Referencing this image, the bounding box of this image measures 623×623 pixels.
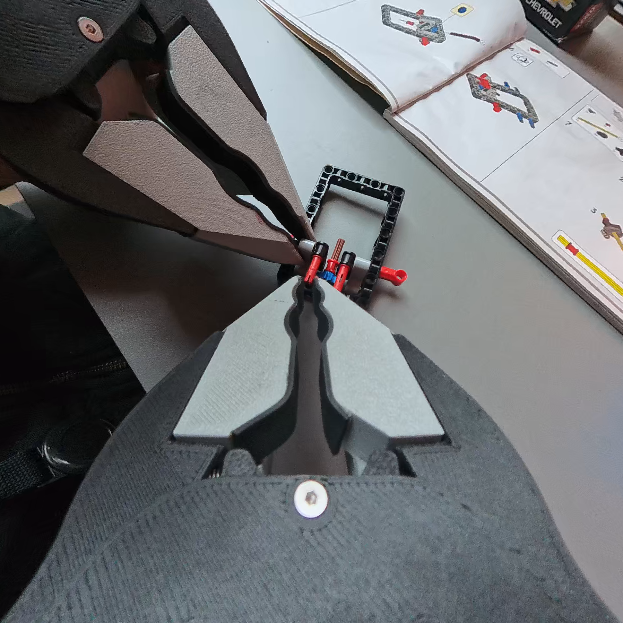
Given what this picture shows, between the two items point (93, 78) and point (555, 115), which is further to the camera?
point (555, 115)

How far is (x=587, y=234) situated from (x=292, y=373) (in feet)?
0.815

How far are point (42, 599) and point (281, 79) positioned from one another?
290mm

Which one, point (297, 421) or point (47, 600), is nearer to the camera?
point (47, 600)

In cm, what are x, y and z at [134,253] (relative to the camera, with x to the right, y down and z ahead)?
(-10.4, -3.4, 16.4)

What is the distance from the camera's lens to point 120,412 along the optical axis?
171mm

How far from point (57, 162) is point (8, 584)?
150 mm

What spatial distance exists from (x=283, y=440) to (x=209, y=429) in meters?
0.022

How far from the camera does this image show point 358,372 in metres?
0.081

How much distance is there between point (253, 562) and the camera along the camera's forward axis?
43 millimetres

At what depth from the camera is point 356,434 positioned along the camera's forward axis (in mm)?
68

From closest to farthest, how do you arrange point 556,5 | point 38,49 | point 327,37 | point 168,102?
point 38,49, point 168,102, point 327,37, point 556,5

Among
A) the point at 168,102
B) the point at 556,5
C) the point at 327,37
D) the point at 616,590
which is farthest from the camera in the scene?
the point at 556,5

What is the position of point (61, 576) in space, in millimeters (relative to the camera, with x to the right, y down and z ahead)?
(-39, 42, 44)

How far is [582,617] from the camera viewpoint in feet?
0.135

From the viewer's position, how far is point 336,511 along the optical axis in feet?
0.160

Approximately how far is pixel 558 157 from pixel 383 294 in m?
0.195

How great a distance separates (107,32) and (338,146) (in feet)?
0.498

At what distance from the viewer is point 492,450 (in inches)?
2.46

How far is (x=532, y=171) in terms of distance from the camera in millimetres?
214

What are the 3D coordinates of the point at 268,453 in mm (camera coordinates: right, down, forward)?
(-11, 38, 75)

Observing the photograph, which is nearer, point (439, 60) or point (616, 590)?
point (616, 590)

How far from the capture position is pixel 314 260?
0.149 m
